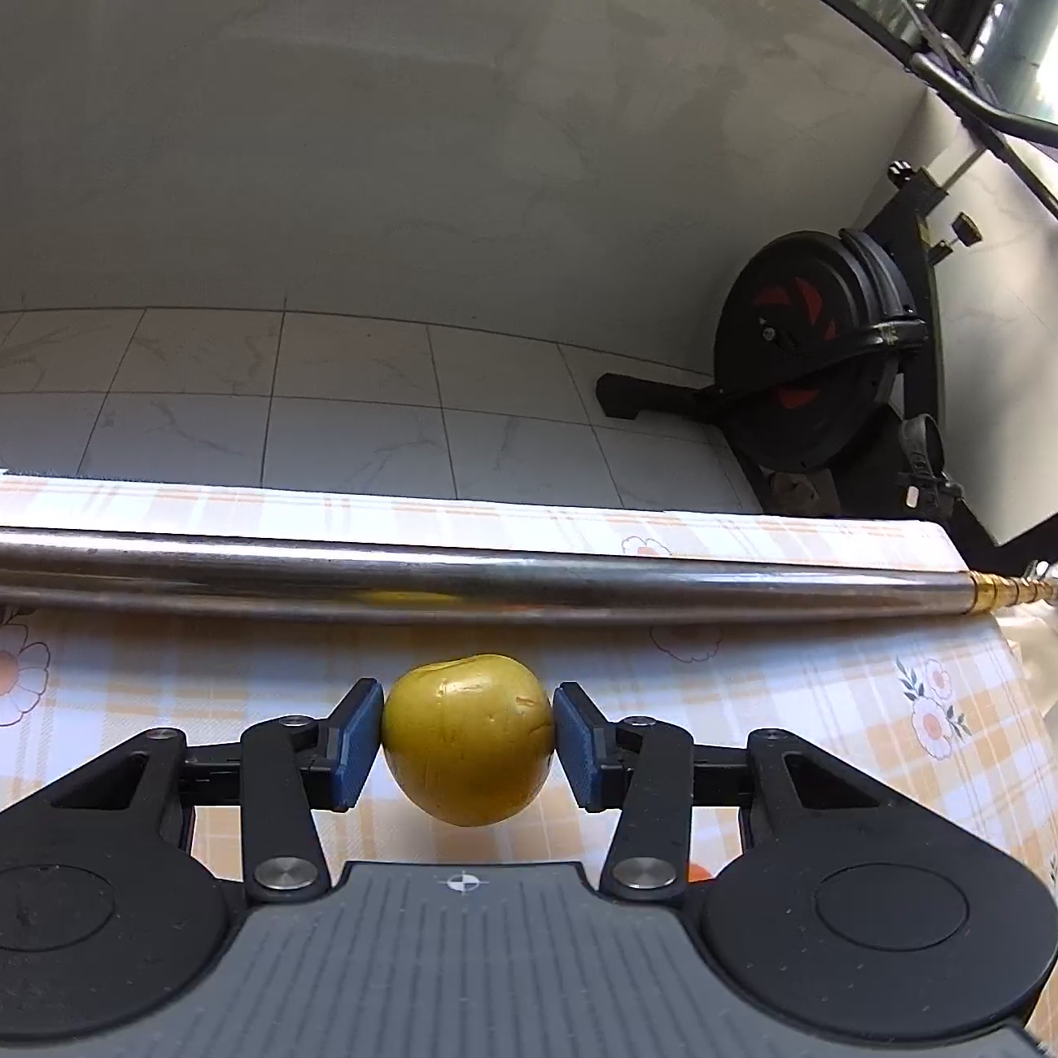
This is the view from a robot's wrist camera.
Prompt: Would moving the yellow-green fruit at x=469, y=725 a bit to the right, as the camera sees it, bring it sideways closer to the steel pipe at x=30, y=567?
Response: no

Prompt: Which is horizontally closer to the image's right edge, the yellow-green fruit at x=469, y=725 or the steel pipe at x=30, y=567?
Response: the yellow-green fruit

